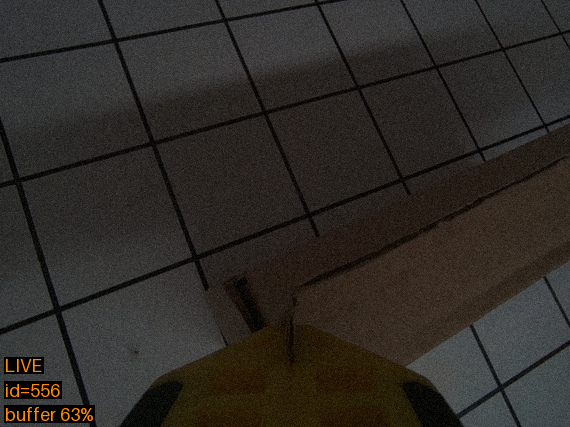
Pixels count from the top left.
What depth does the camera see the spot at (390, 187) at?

about 0.32 metres

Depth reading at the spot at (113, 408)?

about 0.24 metres

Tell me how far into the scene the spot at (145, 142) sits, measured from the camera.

about 0.28 metres

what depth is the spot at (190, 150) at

about 0.29 metres

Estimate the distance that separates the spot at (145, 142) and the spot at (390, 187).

about 0.22 metres

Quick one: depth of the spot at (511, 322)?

about 0.32 metres

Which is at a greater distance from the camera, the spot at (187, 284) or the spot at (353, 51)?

the spot at (353, 51)

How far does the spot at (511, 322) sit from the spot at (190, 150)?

about 0.32 metres

